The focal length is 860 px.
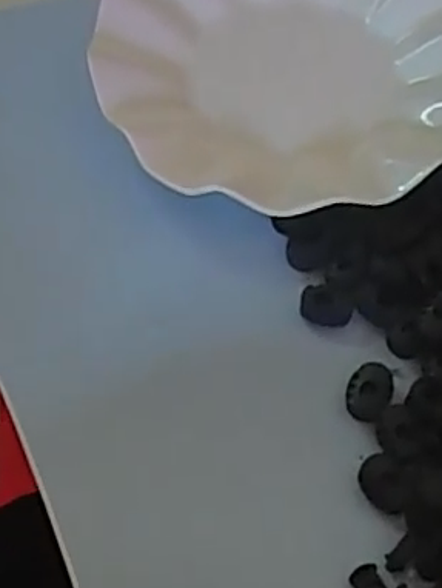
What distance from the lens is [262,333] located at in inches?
14.30

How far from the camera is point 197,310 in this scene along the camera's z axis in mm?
380

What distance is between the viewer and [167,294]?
387mm

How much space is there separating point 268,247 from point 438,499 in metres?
0.13

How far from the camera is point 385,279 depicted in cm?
34.4

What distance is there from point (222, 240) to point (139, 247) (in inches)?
1.69

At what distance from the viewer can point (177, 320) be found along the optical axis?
38.4 cm

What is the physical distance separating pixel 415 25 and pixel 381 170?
0.10 meters

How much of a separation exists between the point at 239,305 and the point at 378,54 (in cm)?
15.6

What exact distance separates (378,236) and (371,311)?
0.03m

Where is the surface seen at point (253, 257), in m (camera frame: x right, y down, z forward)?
(0.014, -0.015, 0.366)

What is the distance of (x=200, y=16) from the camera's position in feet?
1.51

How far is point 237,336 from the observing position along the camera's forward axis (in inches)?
14.53

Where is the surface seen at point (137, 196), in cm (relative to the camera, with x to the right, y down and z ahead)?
(-3.6, -4.3, 38.6)

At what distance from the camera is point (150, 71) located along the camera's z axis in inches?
16.30

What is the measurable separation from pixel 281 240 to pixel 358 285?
40 mm

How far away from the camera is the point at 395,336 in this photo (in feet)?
1.10

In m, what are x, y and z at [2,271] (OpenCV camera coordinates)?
(-0.104, -0.011, 0.424)
